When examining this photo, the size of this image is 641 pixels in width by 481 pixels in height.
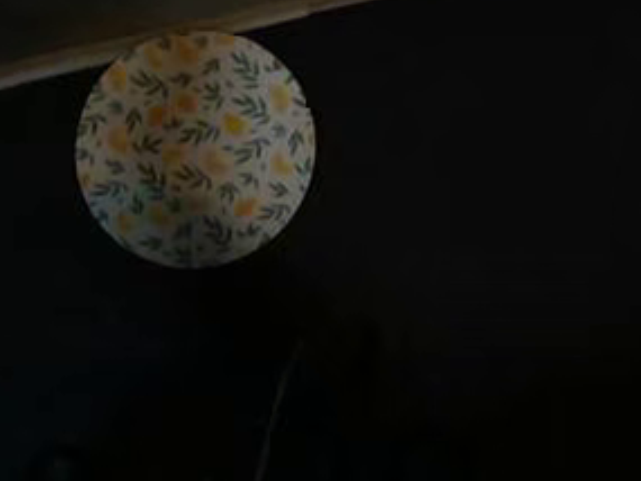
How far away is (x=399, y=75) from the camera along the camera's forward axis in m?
0.711

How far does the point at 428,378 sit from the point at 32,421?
310 mm

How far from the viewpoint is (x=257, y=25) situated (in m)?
0.726

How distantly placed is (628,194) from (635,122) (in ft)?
0.187

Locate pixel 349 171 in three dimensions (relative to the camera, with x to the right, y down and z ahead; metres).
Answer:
(0.024, -0.055, 0.714)

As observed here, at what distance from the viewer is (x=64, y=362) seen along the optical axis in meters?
0.747

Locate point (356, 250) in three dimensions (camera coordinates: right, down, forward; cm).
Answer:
(2.9, 0.7, 70.9)

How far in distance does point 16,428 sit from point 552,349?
16.52 inches

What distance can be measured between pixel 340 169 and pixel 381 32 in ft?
0.373

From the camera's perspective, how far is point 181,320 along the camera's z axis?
731mm

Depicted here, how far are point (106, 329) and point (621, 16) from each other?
1.551 ft

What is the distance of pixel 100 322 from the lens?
2.437ft

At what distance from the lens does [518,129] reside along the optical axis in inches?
27.29

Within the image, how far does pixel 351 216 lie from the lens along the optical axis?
28.00 inches

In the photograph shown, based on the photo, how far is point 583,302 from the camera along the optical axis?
2.225 ft

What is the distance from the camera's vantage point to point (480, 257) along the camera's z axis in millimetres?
693

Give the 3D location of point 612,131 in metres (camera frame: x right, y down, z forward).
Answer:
(0.227, -0.085, 0.682)
